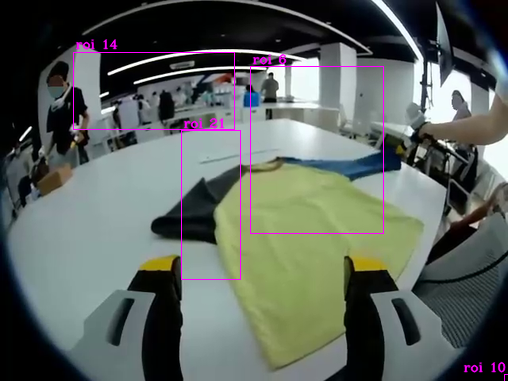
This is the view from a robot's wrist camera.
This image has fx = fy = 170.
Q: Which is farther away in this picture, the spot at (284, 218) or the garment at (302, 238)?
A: The spot at (284, 218).
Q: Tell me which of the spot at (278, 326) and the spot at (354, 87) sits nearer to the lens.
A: The spot at (278, 326).
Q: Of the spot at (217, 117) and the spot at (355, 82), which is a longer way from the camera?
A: The spot at (355, 82).
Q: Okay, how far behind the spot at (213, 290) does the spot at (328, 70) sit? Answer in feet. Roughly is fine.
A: ~10 ft.
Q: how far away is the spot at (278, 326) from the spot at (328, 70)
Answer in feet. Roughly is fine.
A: ~15 ft.
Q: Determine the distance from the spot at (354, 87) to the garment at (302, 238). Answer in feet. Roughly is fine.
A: ~15 ft.
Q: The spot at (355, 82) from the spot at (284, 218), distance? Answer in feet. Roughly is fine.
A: ~15 ft.
